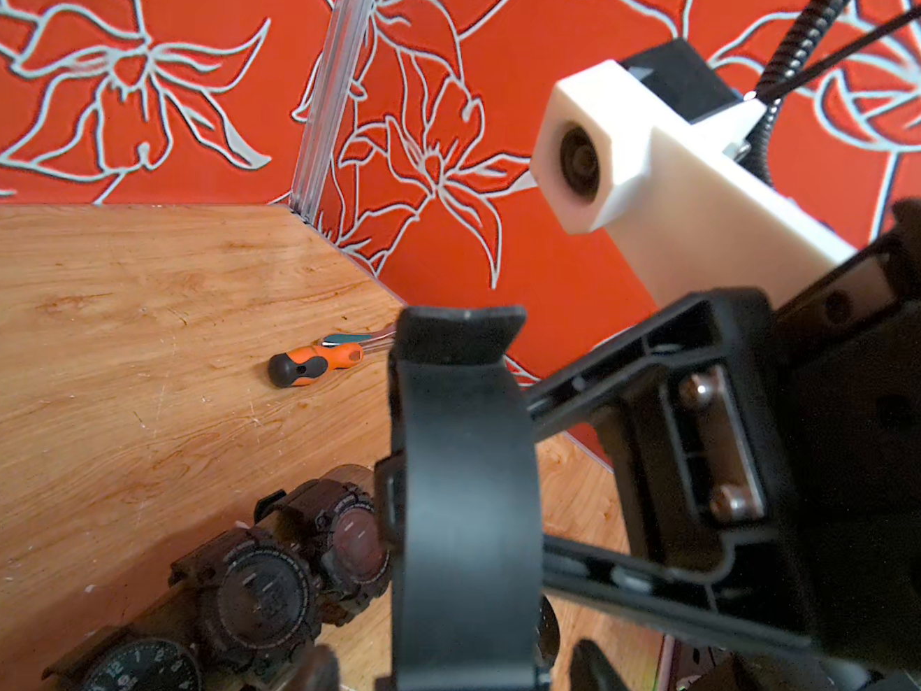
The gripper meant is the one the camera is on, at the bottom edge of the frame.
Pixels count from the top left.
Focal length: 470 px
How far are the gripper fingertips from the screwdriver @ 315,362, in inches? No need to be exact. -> 14 in
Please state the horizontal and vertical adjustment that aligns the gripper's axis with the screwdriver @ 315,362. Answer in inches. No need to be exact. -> 5 in left / 3 in down
